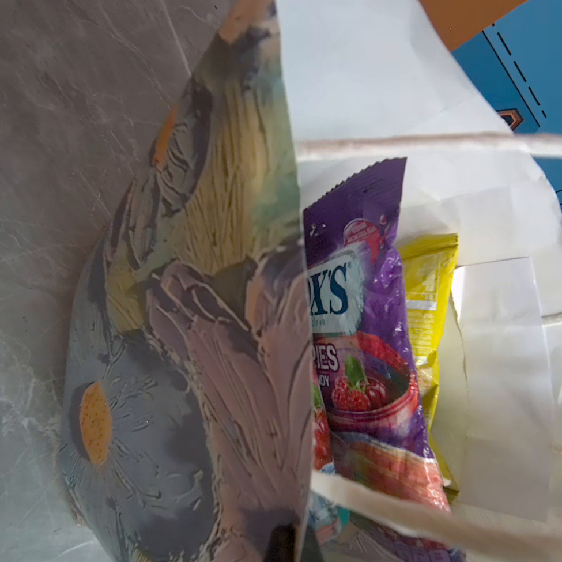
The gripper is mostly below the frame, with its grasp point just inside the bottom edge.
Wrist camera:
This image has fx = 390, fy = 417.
(1) how to center the jaws on the purple packet at pixel (x=355, y=266)? left or right, up or down, how much
Solution: The in-plane displacement between the gripper axis and the purple packet at pixel (x=355, y=266) amounts to 2.2 centimetres right and 4.2 centimetres up.
(2) how far is the yellow packet at pixel (x=429, y=254) off the gripper centerline, left or right?
Solution: Laterally, the yellow packet at pixel (x=429, y=254) lies away from the gripper tips by 7.1 centimetres right.
(3) Is the yellow packet at pixel (x=429, y=254) higher or lower than the gripper's aim point in the wrist camera, and by what distance?
Solution: For the arm to point straight at the yellow packet at pixel (x=429, y=254), its up/down shift in the gripper's own frame is 2.6 centimetres up.
(4) What forward advance puts the fingertips level with the purple packet at pixel (x=355, y=266)?
Solution: The along-axis distance from the fingertips to the purple packet at pixel (x=355, y=266) works out to 7.5 centimetres.
(5) From the fingertips, how far forward (along the gripper axis) is the yellow packet at pixel (x=429, y=254)?
Solution: The remaining forward travel before the fingers are even with the yellow packet at pixel (x=429, y=254) is 14.1 centimetres.
